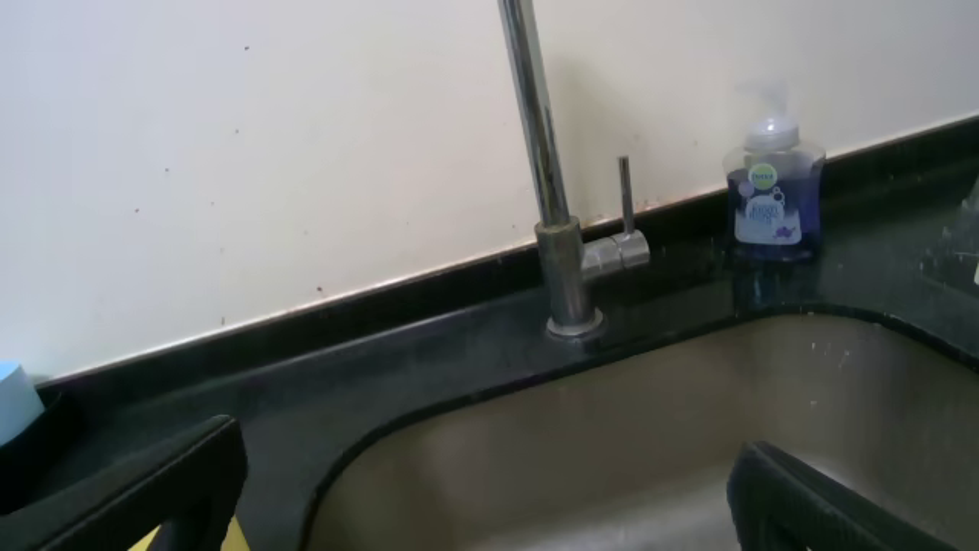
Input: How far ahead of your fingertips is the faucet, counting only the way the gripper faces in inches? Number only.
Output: 12.2
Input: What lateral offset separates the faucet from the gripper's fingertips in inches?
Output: right 2.7
